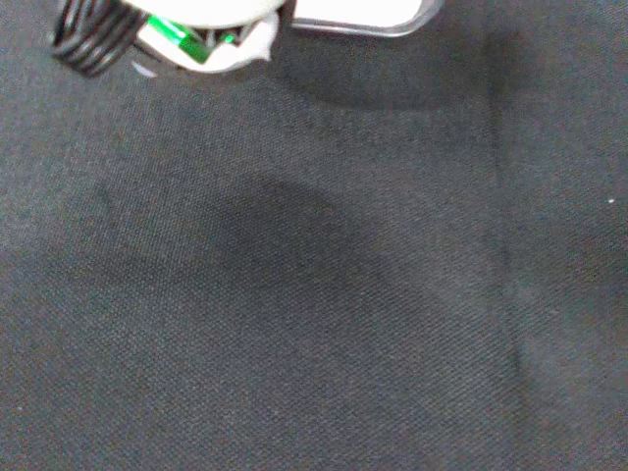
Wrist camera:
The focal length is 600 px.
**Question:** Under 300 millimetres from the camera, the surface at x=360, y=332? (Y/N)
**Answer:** Y.

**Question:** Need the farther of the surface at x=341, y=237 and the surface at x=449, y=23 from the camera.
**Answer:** The surface at x=449, y=23.

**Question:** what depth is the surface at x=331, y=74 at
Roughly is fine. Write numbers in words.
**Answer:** One hundred fifty-four millimetres.

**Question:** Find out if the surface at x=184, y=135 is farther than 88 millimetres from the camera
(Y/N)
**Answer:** Y.

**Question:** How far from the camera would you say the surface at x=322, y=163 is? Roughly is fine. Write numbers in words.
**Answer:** One hundred forty-one millimetres.

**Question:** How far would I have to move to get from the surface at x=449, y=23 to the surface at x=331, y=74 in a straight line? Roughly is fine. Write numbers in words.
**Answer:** Thirty-eight millimetres.

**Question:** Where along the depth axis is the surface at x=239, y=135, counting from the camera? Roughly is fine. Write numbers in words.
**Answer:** One hundred forty-four millimetres.

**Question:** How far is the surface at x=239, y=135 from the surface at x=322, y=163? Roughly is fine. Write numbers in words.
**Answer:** Twenty-one millimetres.

